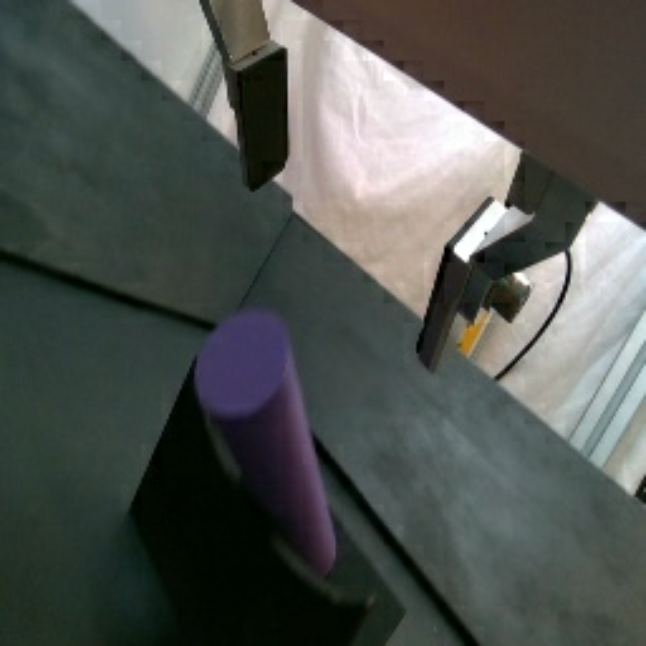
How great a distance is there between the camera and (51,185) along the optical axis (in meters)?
0.341

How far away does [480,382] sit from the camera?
458 millimetres

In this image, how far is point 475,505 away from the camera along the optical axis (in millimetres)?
374

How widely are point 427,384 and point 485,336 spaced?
6.71 inches

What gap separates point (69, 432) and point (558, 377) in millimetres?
539

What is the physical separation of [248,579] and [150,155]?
0.379 meters

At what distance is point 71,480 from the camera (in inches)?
7.94

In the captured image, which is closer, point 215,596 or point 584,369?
point 215,596

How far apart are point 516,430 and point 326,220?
16.57 inches

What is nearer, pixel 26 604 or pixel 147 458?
pixel 26 604

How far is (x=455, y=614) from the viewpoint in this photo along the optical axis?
32.4 cm

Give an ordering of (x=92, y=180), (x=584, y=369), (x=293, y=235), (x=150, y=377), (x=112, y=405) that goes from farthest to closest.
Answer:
(x=293, y=235) > (x=584, y=369) > (x=92, y=180) > (x=150, y=377) > (x=112, y=405)

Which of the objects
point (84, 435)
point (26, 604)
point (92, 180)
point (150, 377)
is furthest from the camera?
point (92, 180)

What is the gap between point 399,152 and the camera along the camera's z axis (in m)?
0.661

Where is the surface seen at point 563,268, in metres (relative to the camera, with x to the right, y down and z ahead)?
(0.339, -0.058, 0.534)

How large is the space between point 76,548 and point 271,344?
0.407 feet

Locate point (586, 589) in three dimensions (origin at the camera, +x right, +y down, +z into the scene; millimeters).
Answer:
(231, 168, 333)

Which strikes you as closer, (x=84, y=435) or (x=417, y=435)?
(x=84, y=435)

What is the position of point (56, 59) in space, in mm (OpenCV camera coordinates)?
(-237, -183, 359)

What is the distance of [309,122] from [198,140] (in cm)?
34.8

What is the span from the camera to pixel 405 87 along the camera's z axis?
68.6 centimetres

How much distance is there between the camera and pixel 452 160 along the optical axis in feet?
2.005

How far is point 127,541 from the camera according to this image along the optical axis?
0.641 feet
